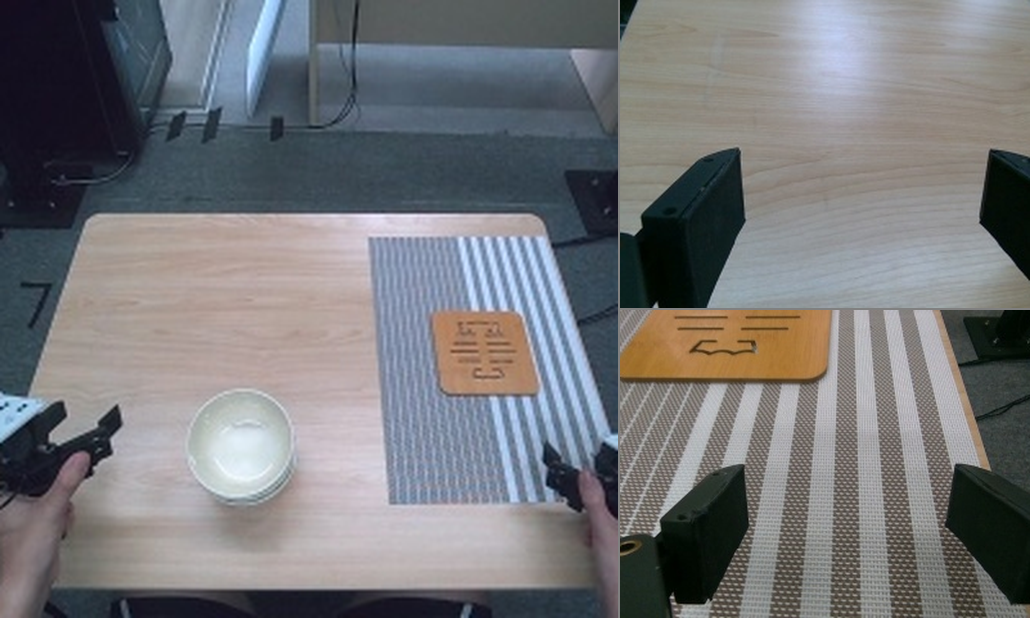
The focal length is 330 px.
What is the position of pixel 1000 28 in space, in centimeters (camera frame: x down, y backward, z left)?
(-15.2, -39.2, -21.2)

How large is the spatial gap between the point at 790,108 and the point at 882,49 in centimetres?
12.6

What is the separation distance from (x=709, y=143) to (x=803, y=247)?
3.66 inches

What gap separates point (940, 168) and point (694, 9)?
26.2 cm

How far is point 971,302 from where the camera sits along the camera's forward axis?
181 mm

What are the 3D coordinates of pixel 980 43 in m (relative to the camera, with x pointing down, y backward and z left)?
(-0.122, -0.361, -0.172)

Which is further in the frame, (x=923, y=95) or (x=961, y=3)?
(x=961, y=3)

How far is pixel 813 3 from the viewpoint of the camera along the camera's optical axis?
356mm

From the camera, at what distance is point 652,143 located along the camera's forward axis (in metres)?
0.213

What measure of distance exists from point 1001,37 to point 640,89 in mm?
376

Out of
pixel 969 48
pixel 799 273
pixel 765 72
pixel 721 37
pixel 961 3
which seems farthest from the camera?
pixel 961 3

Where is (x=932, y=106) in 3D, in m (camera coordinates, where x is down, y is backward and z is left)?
(-0.040, -0.279, -0.092)

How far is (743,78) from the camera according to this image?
26.3 cm

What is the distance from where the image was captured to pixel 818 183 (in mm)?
214

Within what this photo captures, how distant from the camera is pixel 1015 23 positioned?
0.406m

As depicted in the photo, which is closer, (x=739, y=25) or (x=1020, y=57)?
(x=739, y=25)

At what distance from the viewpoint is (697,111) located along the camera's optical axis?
9.25 inches

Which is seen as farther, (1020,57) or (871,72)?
(1020,57)

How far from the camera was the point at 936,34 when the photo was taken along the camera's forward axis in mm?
356

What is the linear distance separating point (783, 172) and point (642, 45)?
165 mm

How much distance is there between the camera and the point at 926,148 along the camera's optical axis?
0.815 feet

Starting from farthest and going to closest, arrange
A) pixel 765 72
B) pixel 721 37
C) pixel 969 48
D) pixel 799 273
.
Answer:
pixel 969 48
pixel 721 37
pixel 765 72
pixel 799 273

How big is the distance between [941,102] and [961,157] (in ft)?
0.198
